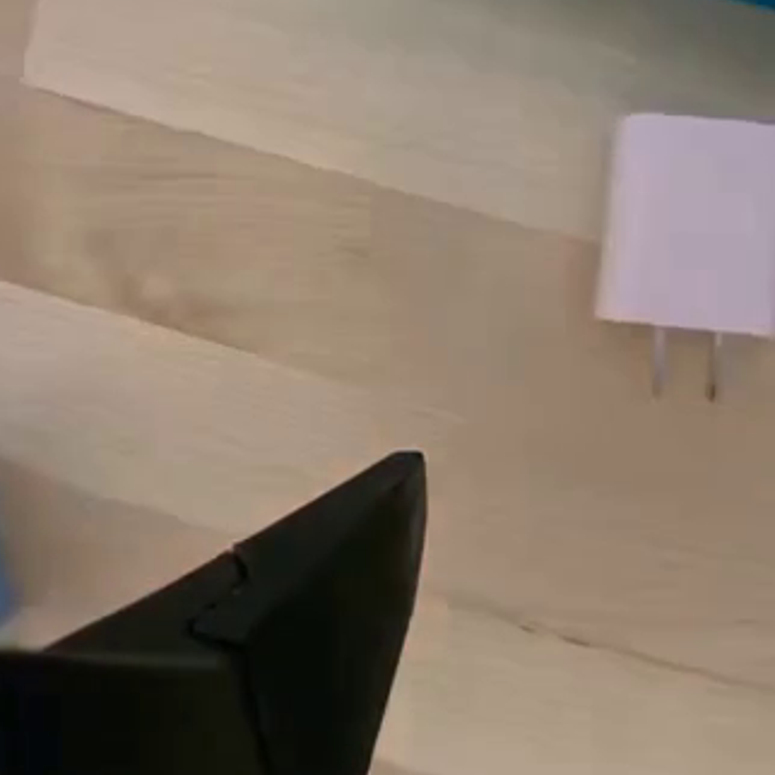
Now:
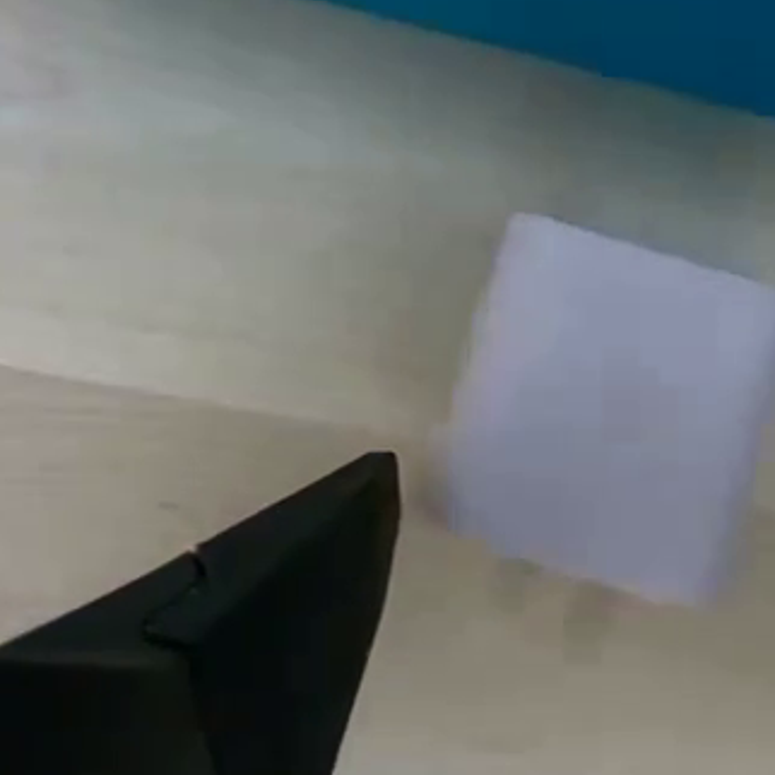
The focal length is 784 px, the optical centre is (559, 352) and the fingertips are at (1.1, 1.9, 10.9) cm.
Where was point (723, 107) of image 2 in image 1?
[772, 13]
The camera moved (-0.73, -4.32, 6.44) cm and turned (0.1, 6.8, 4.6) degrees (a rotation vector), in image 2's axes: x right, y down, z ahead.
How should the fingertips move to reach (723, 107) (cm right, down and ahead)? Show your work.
In image 1: (772, 13)
Lens distortion: small
Corrected for the turn = (772, 13) rotated by (-0.1, -6.8, -4.6) degrees = (648, 10)
Disparity in y = 10 - 107 = -97 px
Pixels from centre = 10 - 352 = -342 px
Depth = (focal length × move down - pixels from centre × move ahead) / disparity = (784 × (-4.32) - (-342) × 6.44) / (-97) = (-3386.88 - (-2202.48)) / (-97) = -1184.4 / (-97) = 12.2 cm
Right of the camera = (x - centre x) × depth / focal length = (723 - 559) × 12.2 / 784 = 2.6 cm
Down from the camera = (y - centre y) × depth / focal length = (107 - 352) × 12.2 / 784 = -3.8 cm
Offset = (right, down, depth) - fingertips = (2.6, -3.8, 12.2) - (1.1, 1.9, 10.9) = (1.5, -5.7, 1.3) cm
Would the fingertips close on that exact spot? no
